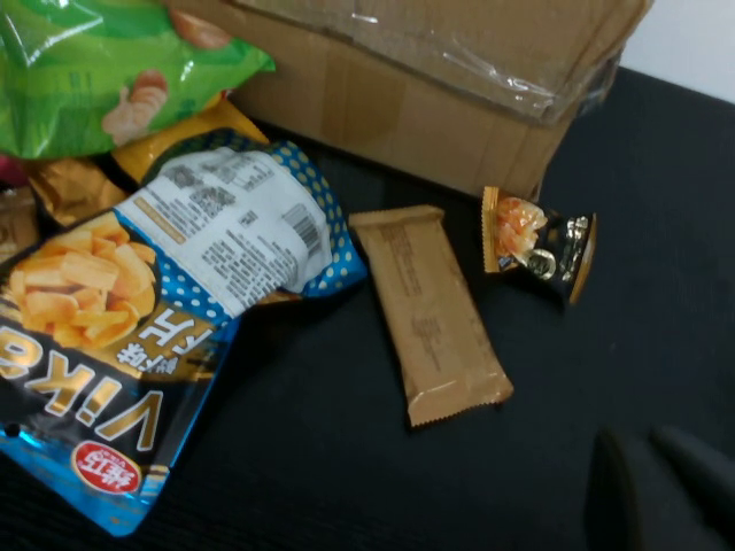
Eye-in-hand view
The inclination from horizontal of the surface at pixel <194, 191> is 7°.
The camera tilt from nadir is 34°.
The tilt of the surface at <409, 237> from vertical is 88°.
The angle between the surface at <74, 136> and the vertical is 10°.
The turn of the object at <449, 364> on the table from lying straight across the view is 73°.
